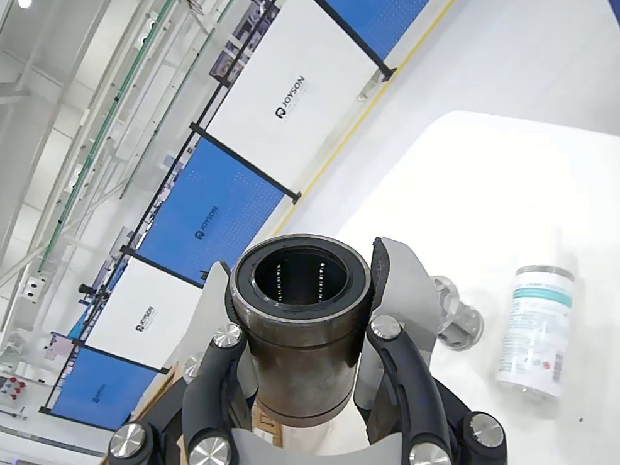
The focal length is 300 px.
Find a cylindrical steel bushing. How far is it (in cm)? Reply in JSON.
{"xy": [300, 323], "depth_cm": 8.9}
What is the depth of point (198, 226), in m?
2.99
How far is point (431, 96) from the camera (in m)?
2.02
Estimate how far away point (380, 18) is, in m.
2.50
